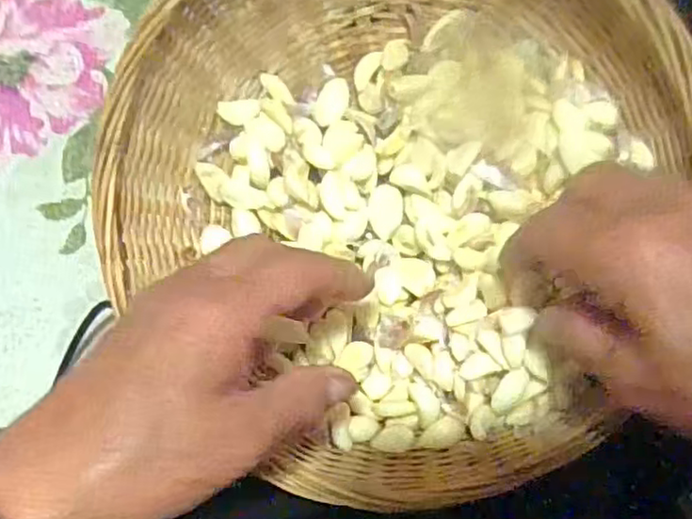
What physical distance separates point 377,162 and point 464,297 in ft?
0.264

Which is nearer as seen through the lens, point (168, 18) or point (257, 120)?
point (168, 18)

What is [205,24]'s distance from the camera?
0.987 ft

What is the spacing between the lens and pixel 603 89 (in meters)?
0.294

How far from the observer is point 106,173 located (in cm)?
28.4

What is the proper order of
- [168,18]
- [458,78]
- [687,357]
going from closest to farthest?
1. [687,357]
2. [168,18]
3. [458,78]

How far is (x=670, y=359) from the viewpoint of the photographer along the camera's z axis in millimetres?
180

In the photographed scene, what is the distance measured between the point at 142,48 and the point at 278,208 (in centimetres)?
8.8

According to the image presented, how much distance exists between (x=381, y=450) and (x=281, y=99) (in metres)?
0.175

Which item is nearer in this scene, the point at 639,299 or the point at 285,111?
the point at 639,299

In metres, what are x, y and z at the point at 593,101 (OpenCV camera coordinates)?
(0.112, -0.070, 0.295)

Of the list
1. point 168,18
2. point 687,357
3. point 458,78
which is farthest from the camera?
point 458,78

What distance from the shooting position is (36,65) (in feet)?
1.476

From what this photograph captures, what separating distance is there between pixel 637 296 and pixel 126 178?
0.214 m

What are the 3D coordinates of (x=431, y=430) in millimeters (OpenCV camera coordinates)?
(39, 78, 288)

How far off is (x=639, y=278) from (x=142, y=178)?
0.214 meters

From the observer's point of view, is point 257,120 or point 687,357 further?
point 257,120

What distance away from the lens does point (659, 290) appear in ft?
0.592

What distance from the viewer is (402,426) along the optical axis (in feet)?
0.962

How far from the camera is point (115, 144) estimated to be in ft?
0.939

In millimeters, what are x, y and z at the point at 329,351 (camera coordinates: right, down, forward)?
(-7, 45, 312)

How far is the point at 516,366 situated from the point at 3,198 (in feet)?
1.157

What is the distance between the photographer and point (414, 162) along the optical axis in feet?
1.058
